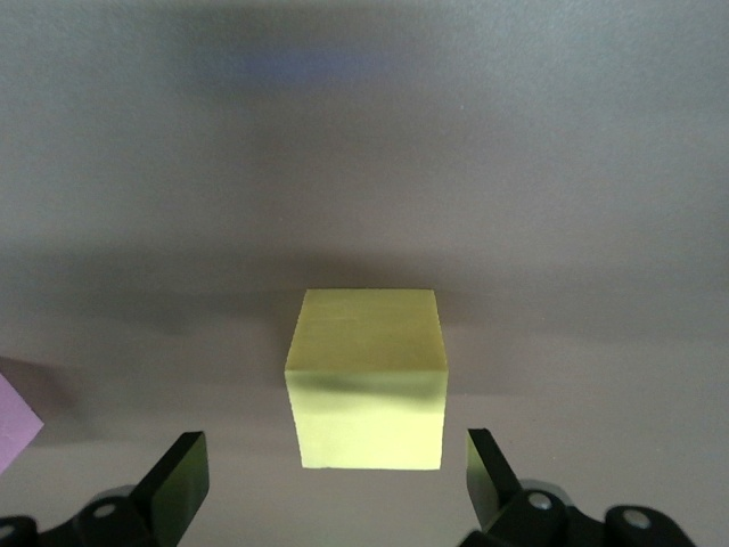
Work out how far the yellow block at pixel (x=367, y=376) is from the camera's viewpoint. 0.168 m
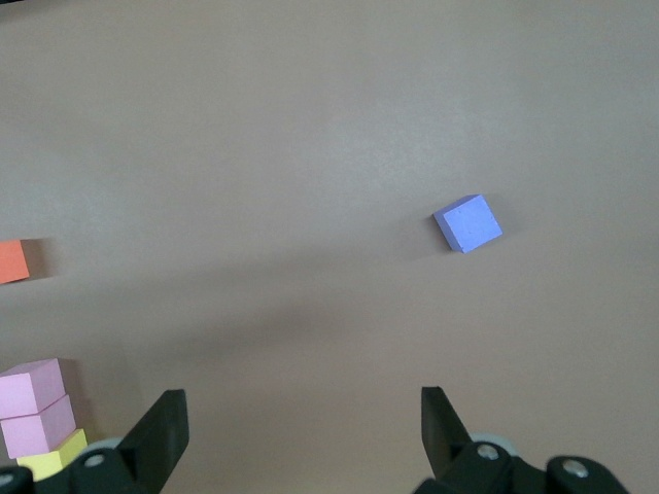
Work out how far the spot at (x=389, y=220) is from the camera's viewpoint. 0.591 m
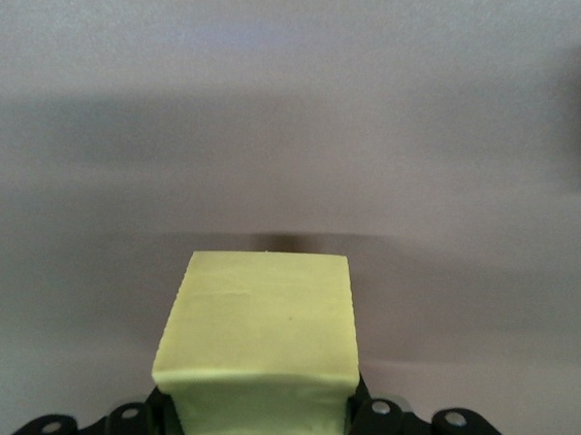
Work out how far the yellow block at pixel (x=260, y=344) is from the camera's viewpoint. 0.123 m
